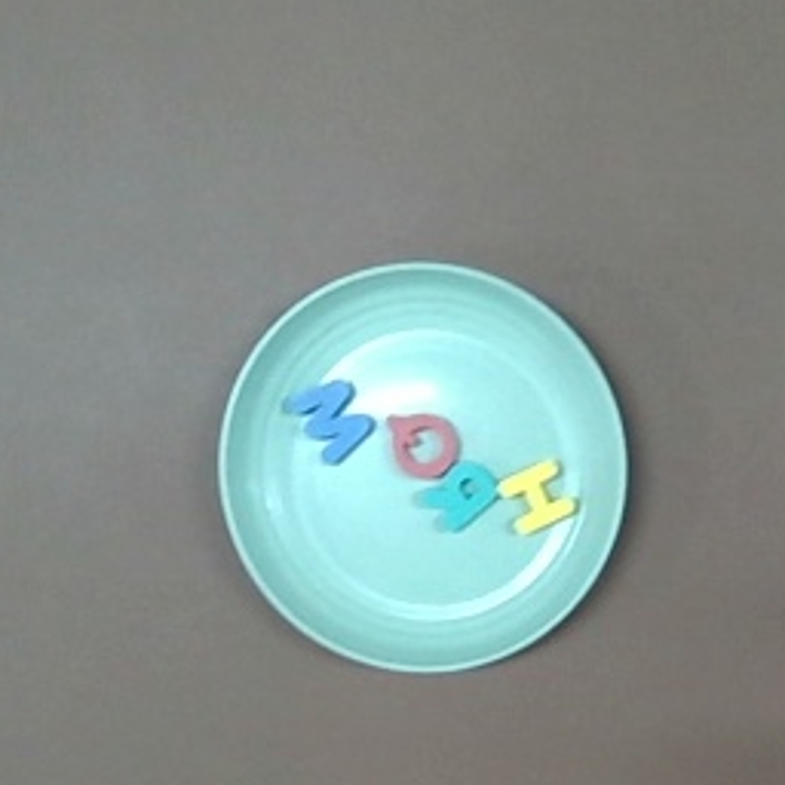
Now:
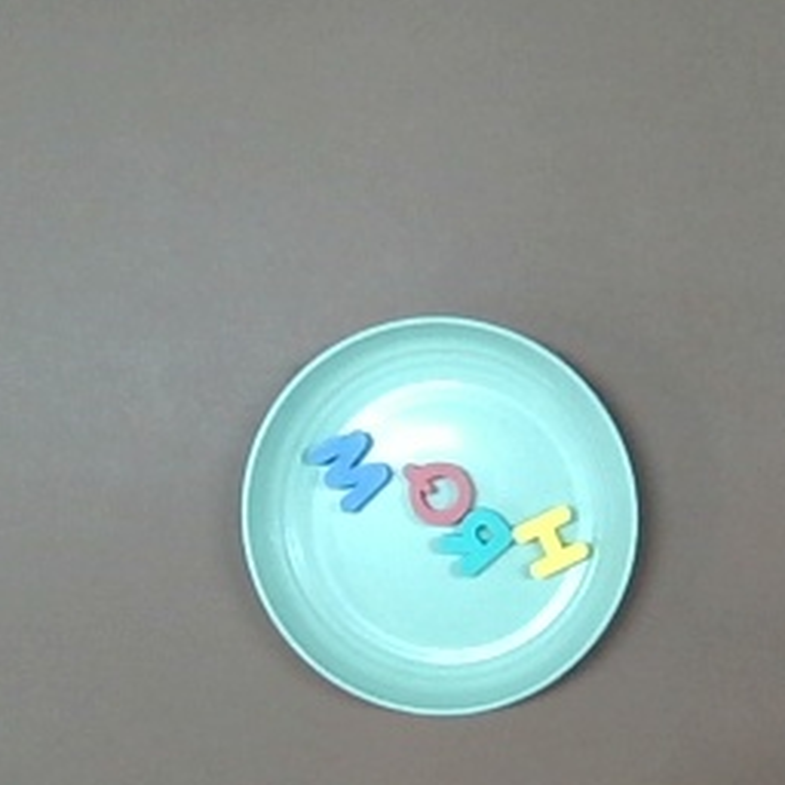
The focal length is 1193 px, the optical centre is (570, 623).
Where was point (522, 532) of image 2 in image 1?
[508, 486]
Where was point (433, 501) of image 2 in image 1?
[417, 453]
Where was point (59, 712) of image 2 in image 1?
[29, 667]
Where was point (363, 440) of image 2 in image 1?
[345, 389]
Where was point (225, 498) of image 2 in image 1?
[202, 448]
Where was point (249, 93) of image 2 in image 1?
[230, 27]
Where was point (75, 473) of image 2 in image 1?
[46, 420]
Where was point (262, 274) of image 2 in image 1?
[241, 216]
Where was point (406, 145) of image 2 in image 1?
[392, 85]
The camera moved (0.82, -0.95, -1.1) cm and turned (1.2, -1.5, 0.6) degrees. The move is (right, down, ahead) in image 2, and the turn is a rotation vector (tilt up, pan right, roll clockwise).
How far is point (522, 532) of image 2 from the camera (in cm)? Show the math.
Match in image 1: (508, 486)
Lens distortion: small
Without the rotation = (508, 486) rotated by (-1.2, 1.5, -0.6) degrees = (538, 512)
Parallax in y = 512 - 532 = -20 px
Pixels from centre = 512 - 623 = -111 px
Depth = (focal length × move down - pixels from centre × move ahead) / parallax = (1193 × (-0.95) - (-111) × (-1.1)) / (-20) = (-1133.35 - 122.1) / (-20) = -1255.45 / (-20) = 62.8 cm
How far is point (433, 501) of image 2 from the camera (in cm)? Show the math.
Match in image 1: (417, 453)
Lens distortion: small
Without the rotation = (417, 453) rotated by (-1.2, 1.5, -0.6) degrees = (447, 480)
Parallax in y = 480 - 501 = -21 px
Pixels from centre = 480 - 623 = -143 px
Depth = (focal length × move down - pixels from centre × move ahead) / parallax = (1193 × (-0.95) - (-143) × (-1.1)) / (-21) = (-1133.35 - 157.3) / (-21) = -1290.65 / (-21) = 61.5 cm
